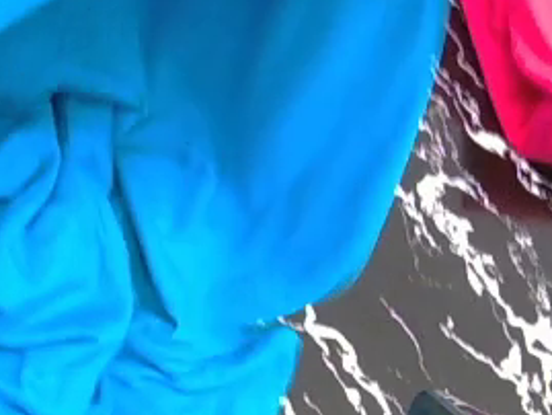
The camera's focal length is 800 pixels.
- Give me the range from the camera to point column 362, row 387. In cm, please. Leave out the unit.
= 40.9
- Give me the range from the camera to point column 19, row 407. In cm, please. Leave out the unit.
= 27.6
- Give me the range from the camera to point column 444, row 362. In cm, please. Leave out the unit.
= 44.1
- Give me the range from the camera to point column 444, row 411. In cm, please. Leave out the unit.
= 13.5
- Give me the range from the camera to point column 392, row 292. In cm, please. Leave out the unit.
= 45.6
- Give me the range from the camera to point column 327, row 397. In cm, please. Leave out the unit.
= 39.6
